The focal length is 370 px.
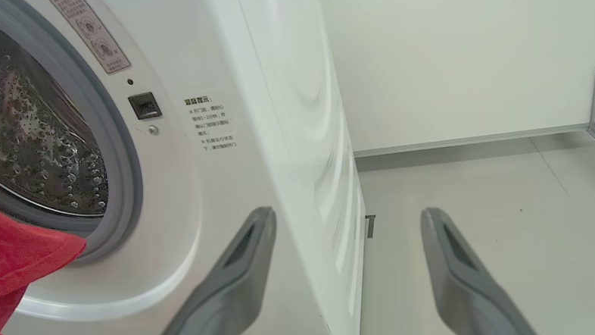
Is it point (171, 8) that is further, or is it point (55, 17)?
point (55, 17)

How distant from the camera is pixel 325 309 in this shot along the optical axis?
41.9 centimetres

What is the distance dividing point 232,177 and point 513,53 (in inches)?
30.29

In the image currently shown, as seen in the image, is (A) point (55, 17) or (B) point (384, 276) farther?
(B) point (384, 276)

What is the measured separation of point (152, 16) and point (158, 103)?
7.4 centimetres

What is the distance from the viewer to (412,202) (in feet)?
2.959

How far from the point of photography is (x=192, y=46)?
0.287 meters

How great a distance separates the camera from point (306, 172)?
43.7 centimetres

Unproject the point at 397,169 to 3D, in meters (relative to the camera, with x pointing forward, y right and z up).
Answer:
(1.064, 0.281, -0.002)

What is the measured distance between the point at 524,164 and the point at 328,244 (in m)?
0.695

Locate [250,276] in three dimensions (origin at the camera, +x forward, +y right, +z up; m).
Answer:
(0.084, -0.011, -0.025)

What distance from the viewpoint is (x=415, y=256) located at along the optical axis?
0.739 m

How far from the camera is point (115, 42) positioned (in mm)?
314

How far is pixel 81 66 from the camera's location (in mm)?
332

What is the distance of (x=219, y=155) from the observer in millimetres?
326

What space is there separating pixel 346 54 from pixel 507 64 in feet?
1.201

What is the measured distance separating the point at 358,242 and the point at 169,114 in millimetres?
487

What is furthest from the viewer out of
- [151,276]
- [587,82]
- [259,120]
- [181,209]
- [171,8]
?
[587,82]

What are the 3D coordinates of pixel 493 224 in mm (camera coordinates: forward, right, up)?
(757, 416, -119)

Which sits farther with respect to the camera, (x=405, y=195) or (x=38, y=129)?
(x=405, y=195)

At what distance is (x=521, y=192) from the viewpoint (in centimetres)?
81.9

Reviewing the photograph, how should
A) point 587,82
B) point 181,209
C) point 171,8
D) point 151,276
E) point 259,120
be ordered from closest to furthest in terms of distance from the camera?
point 171,8
point 259,120
point 181,209
point 151,276
point 587,82

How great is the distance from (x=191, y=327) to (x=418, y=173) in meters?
1.002
